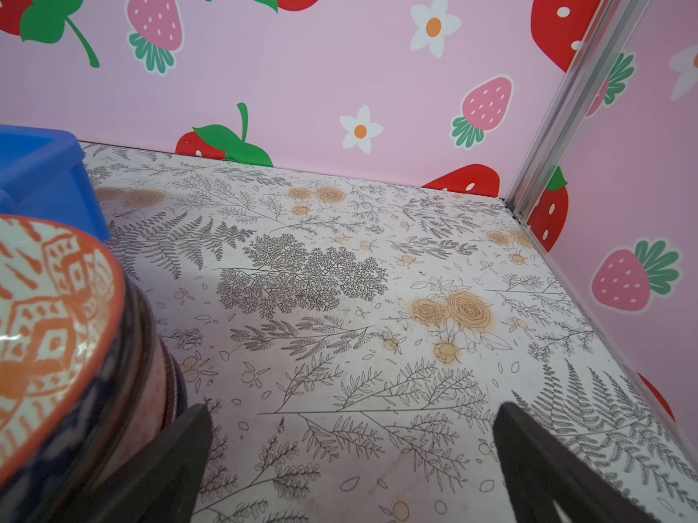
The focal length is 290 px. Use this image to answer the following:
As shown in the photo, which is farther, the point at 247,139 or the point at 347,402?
the point at 247,139

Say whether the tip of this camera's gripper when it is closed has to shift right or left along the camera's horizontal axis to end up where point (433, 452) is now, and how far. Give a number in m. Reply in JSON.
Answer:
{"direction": "right", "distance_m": 0.052}

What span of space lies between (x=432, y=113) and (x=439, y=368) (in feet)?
1.127

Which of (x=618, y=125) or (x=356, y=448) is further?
(x=618, y=125)

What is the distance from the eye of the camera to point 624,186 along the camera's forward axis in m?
0.326

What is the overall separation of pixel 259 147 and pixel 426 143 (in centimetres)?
25.7

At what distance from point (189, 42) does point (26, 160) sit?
0.947ft

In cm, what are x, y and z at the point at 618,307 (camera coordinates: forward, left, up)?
(32.1, -29.7, -4.7)

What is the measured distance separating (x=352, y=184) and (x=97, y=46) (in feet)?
1.225

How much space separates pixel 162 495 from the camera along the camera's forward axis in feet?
0.266

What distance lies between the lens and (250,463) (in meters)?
0.167

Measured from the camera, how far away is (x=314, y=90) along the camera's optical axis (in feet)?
1.334

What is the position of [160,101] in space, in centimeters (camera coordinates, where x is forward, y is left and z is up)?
(42.1, 27.0, 21.5)

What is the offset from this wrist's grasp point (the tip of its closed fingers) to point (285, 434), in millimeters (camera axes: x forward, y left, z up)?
(84, 38, -49)

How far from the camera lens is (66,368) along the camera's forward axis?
0.111 m

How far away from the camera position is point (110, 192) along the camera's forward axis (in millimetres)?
336

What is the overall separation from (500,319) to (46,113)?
0.656 meters

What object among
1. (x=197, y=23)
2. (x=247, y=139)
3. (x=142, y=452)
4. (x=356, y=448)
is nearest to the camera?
(x=142, y=452)

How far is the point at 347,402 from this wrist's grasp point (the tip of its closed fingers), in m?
0.110

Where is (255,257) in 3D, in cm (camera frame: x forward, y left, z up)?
(28.7, 9.0, 0.4)

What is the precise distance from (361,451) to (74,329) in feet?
0.501

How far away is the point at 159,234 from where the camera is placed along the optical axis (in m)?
0.295

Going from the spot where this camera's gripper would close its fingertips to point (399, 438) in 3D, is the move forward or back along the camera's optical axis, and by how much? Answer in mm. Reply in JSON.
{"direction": "forward", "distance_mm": 90}

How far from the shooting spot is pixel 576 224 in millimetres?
387

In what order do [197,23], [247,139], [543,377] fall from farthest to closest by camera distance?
[247,139] > [197,23] > [543,377]

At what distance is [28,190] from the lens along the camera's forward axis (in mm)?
173

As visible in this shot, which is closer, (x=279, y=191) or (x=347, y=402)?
(x=347, y=402)
